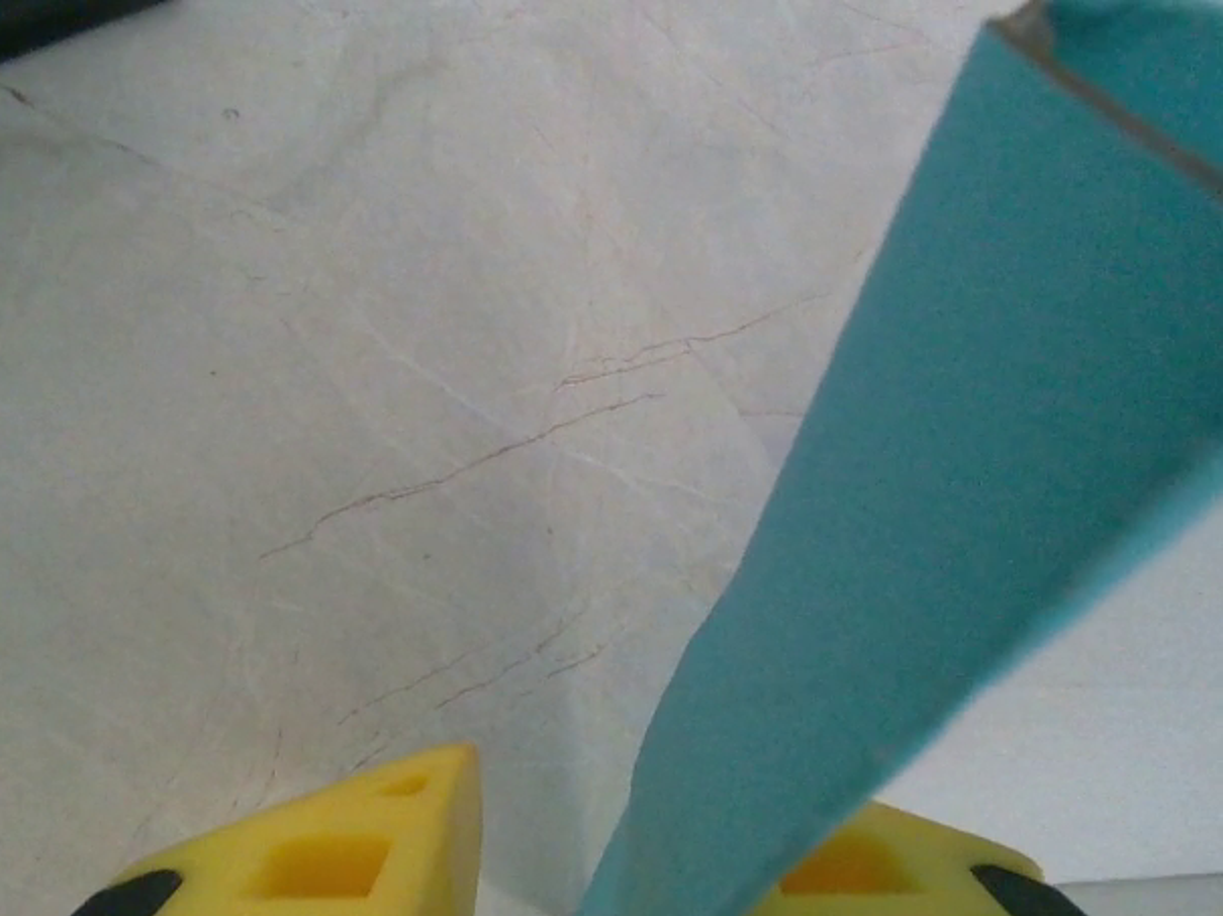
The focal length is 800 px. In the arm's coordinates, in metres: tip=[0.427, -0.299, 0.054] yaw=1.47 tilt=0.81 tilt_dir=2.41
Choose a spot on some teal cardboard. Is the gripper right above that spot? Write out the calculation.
Teal cardboard: at (1076, 445)
Where the gripper would land: (462, 754)
Gap right in the image ≈ -0.009 m, after correcting for the viewing angle (in raw pixels, the point is right of the landing spot)
Gap up in the image ≈ 0.028 m
Image right, in the arm's axes = (cos(yaw), sin(yaw)) = (cos(1.47), sin(1.47)) = (0.101, 0.995)
Image up, in the arm's axes = (-sin(yaw), cos(yaw)) = (-0.995, 0.101)
Move = gap right * image right + gap up * image up = -0.009 * (0.101, 0.995) + 0.028 * (-0.995, 0.101) = (-0.029, -0.006) m
Goal = tip + move = (0.427, -0.299) + (-0.029, -0.006) = (0.398, -0.305) m
Distance to move = sqrt((-0.029)^2 + (-0.006)^2) = 0.030 m
Lined up (within 0.02 m)? 0.030 >= 0.02, so no
